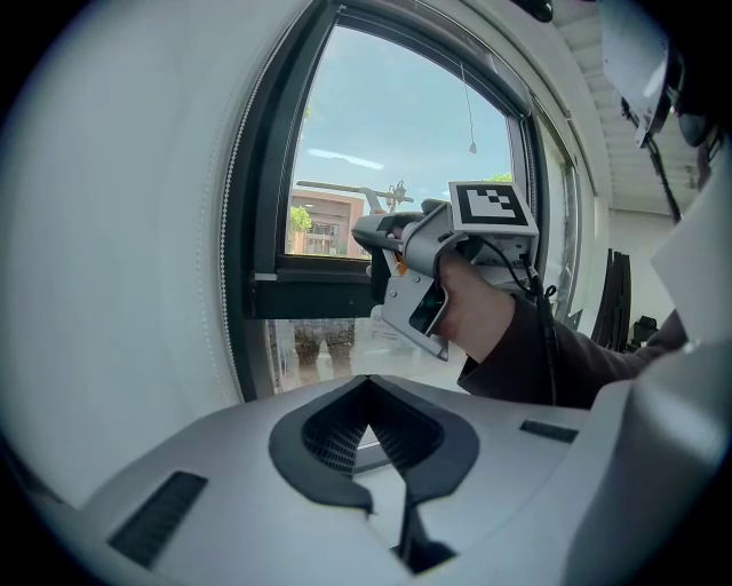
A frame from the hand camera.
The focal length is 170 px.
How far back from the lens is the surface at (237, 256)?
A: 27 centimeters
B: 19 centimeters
B
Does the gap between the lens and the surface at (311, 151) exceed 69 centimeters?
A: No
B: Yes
A
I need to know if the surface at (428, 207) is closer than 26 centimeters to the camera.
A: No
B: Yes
B
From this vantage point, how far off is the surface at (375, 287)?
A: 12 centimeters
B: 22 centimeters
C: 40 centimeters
B
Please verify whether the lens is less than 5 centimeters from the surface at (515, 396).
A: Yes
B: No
B
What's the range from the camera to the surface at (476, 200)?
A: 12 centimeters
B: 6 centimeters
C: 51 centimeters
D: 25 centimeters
A
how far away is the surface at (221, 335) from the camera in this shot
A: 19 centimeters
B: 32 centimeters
A
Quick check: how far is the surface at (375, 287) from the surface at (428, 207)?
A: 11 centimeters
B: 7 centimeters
A
